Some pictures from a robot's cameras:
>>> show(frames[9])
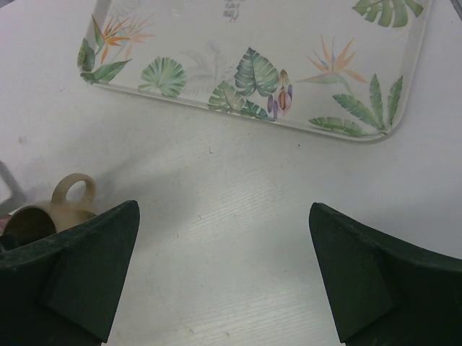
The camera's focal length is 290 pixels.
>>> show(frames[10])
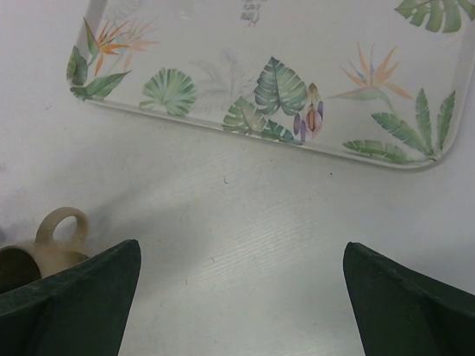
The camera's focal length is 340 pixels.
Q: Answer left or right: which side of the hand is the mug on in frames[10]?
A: left
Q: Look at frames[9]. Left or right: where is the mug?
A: left
